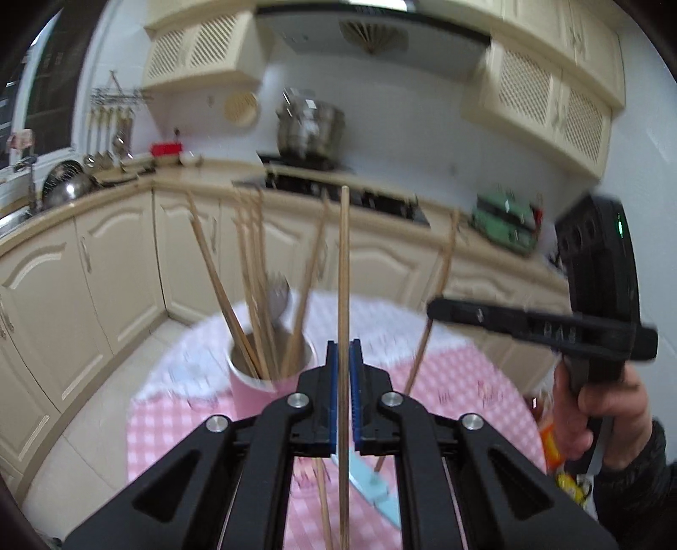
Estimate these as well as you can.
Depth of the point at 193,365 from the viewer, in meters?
That's 0.293 m.
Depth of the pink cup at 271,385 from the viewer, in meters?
That's 0.184 m.
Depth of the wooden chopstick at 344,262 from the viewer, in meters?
That's 0.148 m.
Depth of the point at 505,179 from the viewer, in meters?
That's 1.127 m.
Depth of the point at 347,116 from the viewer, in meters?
That's 1.153 m.
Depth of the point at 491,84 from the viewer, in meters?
That's 0.687 m.
